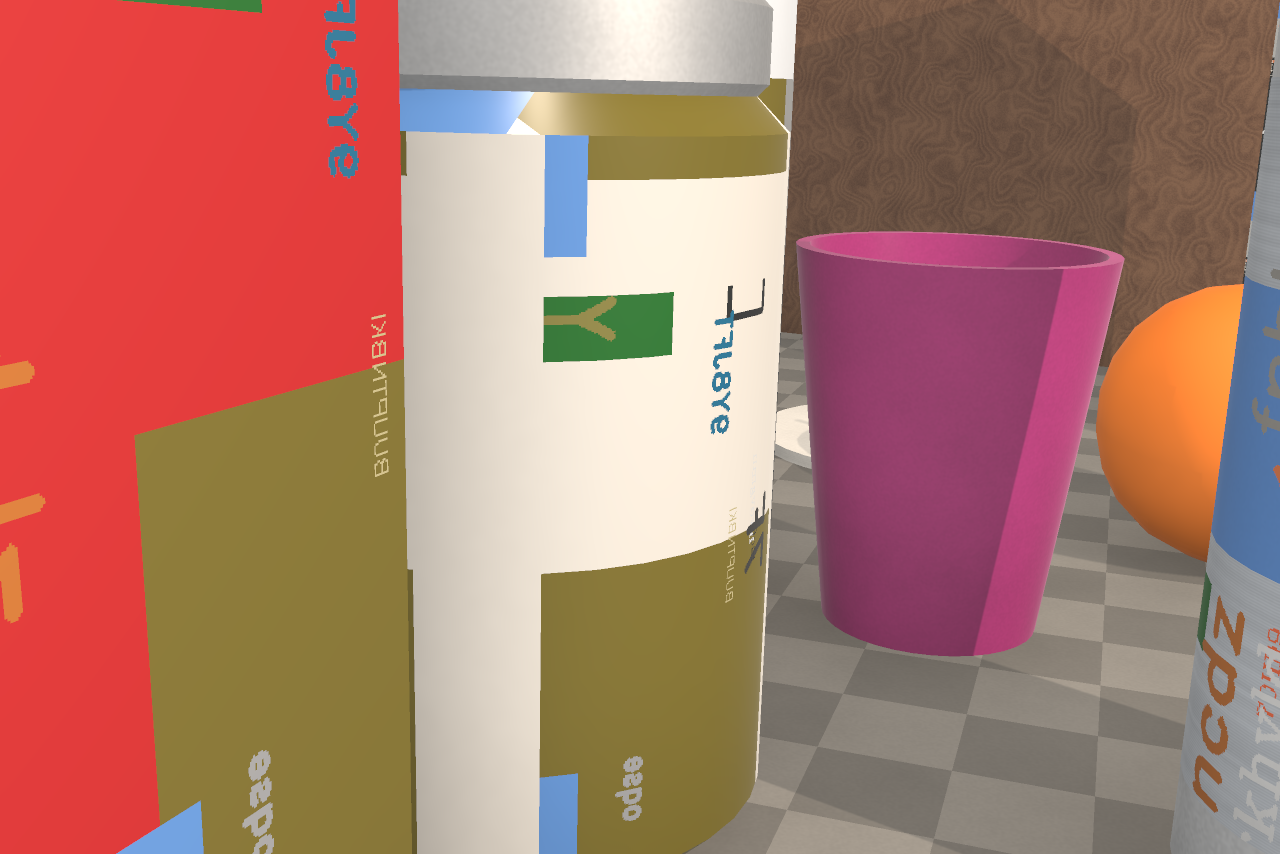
Find out if the cup located at [945, 426] is farther than 6 in from the camera
Yes or no?
=> Yes.
Taking depth into account, what's the distance between the jar located at [587, 416] and the cup located at [945, 426]? (Unit: inches) Number only.
=> 4.8
Of the spot at pixel [254, 380] and the spot at pixel [1263, 556], which has the smaller depth?
=> spot at pixel [254, 380]
Estimate the distance from the camera to the jar located at [587, 416]. (Unit: inches) Number only.
=> 7.2
The spot at pixel [504, 61] is how far from the spot at pixel [1263, 556]? (Unit: inches) Number only.
=> 4.9
Length of the straight line joining the spot at pixel [561, 555] and the spot at pixel [254, 380]? (Unit: inches) Number only.
=> 2.7
Is the spot at pixel [561, 555] nearer than 3.8 in to the camera or not? Yes or no?
=> No.
What depth does the camera see the spot at pixel [415, 236] at? (Unit: inches) Number only.
=> 6.9
